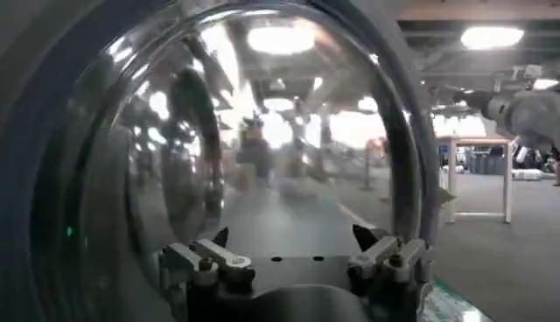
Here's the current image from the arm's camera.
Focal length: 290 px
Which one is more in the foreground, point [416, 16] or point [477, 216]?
point [477, 216]
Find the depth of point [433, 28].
6.12 meters
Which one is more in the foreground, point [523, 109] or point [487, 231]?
point [523, 109]
